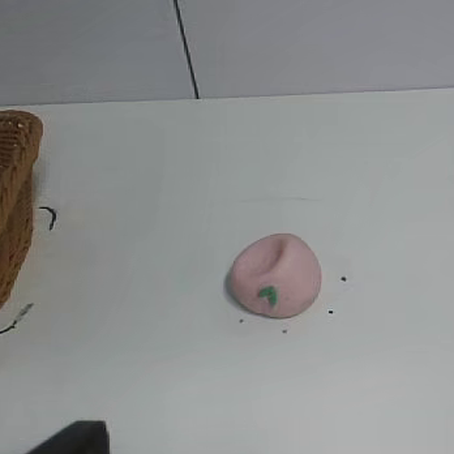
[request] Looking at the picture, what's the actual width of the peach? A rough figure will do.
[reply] I'd put it at 0.06m.
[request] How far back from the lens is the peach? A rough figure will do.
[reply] Roughly 0.46m from the viewpoint.
